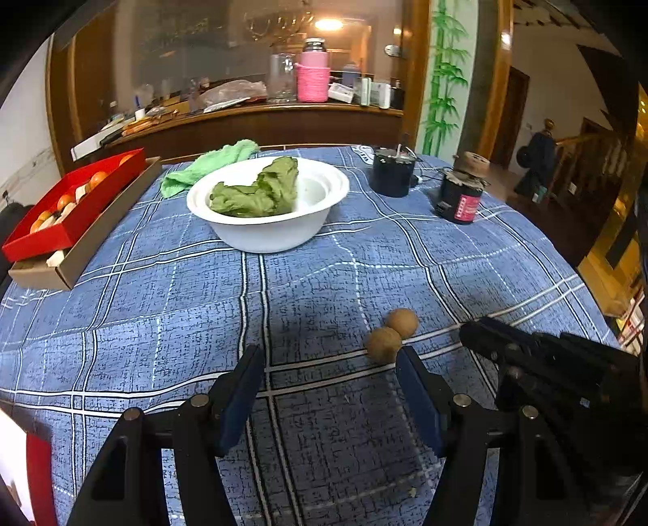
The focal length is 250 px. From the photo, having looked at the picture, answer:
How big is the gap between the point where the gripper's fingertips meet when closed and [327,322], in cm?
3.9

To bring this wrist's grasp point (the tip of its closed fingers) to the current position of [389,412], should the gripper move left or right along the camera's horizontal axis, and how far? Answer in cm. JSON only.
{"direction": "right", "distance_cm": 3.7}

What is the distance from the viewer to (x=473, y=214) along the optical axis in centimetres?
27.2

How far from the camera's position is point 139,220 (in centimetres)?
26.4

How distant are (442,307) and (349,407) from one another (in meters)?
0.109

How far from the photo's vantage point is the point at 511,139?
109.02 inches

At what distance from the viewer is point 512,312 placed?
18.1 cm

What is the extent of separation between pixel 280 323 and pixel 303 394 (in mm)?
51

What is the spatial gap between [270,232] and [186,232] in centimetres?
12.4

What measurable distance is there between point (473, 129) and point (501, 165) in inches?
159.94

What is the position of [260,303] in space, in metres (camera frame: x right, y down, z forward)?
(-0.047, 0.012, 0.174)

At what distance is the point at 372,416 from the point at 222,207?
18.9cm

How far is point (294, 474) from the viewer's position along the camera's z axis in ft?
0.336

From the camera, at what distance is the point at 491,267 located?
0.220m

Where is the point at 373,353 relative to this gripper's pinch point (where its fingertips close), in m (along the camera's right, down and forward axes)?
(0.030, 0.007, 0.019)

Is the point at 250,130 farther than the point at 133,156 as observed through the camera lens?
Yes

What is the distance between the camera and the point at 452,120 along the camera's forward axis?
0.607 metres

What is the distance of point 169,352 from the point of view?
0.144 m

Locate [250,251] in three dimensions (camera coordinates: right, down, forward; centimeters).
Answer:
(-6.5, -3.1, 20.8)

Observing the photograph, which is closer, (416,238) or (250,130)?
(416,238)

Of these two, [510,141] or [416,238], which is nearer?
[416,238]

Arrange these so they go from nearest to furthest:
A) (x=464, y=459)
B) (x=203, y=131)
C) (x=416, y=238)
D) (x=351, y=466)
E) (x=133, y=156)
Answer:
1. (x=464, y=459)
2. (x=351, y=466)
3. (x=416, y=238)
4. (x=133, y=156)
5. (x=203, y=131)

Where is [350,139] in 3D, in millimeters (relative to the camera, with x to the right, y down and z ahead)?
(65, -382, 564)

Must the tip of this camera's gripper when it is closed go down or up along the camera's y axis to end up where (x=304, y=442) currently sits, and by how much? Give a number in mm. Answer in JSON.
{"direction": "down", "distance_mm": 49}

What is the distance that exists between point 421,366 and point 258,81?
94.5cm

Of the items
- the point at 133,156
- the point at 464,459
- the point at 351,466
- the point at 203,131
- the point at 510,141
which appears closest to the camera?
the point at 464,459

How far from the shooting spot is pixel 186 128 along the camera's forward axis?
49.5 centimetres
